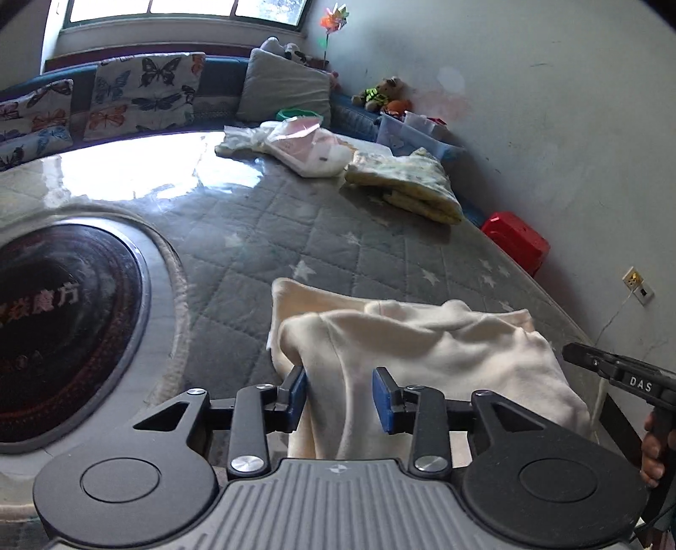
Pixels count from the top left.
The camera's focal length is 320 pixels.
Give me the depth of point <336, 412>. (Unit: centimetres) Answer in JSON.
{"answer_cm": 14.4}
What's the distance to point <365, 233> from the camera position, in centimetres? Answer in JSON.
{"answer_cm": 35.8}
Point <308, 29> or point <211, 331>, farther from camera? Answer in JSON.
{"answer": "point <308, 29>"}
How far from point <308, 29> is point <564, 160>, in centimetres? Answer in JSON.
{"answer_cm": 232.7}
